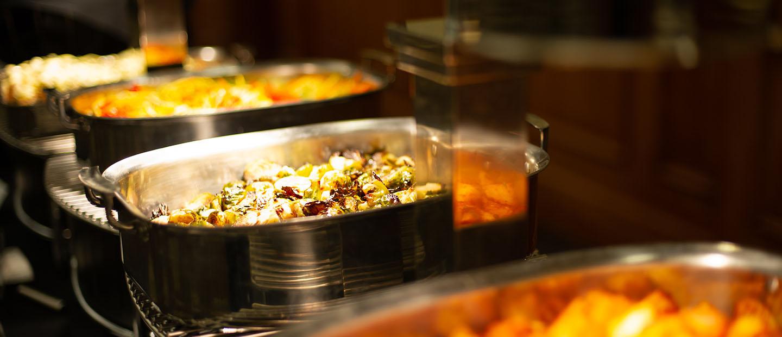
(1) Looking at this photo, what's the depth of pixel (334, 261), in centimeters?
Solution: 93.7
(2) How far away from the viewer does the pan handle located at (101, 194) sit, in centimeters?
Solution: 94.2
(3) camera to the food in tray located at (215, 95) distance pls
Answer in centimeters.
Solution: 145.5
